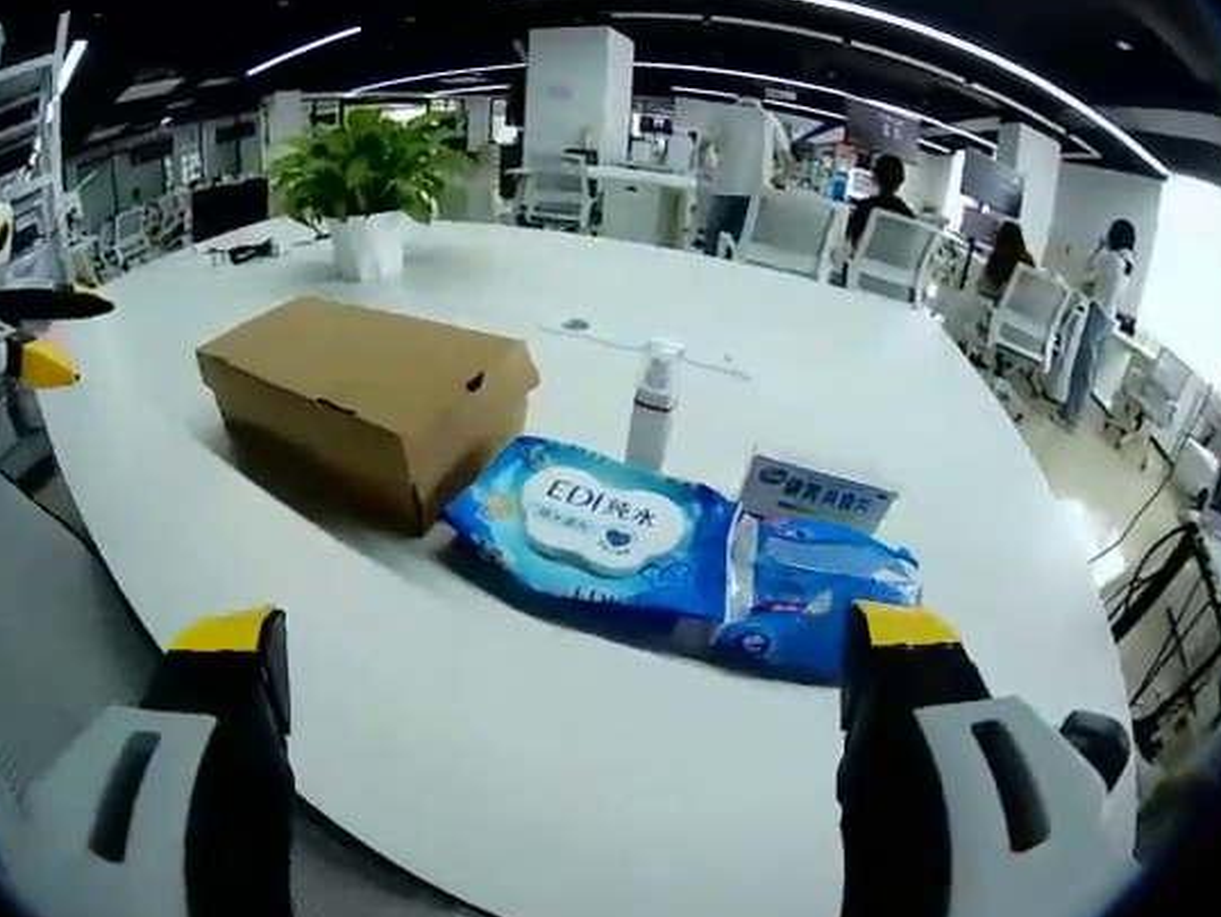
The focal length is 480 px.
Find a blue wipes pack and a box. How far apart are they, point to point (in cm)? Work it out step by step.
Blue wipes pack: at (588, 527), depth ~ 29.5 cm
Box: at (396, 402), depth ~ 30.6 cm
Gap in the image plane ~ 15.0 cm
Depth gap = 30.6 - 29.5 = 1.1 cm
Total distance = sqrt(gap in the image plane**2 + depth gap**2) = sqrt(15.0**2 + 1.1**2) = 15.0 cm
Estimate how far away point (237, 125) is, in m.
4.816
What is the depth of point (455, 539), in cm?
32.6
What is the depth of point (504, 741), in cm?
20.4
